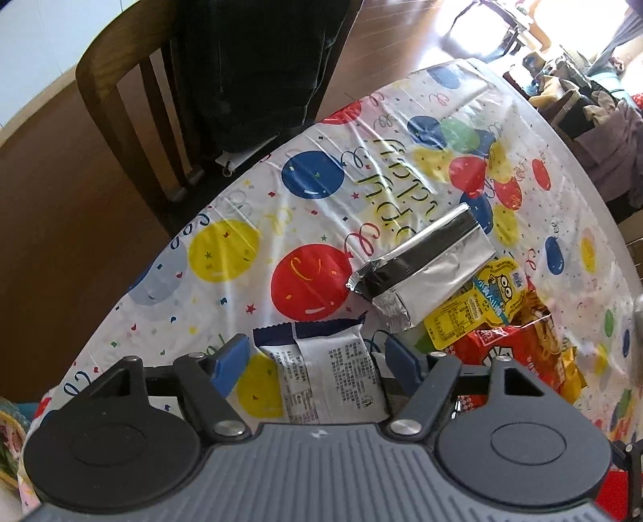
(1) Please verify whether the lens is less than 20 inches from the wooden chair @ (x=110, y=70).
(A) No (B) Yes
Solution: (B) Yes
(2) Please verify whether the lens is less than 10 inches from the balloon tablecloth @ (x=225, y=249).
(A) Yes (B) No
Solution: (A) Yes
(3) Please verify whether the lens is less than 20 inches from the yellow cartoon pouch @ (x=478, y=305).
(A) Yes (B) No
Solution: (A) Yes
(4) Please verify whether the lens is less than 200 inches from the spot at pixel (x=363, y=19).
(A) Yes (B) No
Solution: (A) Yes
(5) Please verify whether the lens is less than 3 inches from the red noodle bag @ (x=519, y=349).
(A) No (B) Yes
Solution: (A) No
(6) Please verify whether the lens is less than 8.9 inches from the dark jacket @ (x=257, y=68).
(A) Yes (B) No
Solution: (B) No
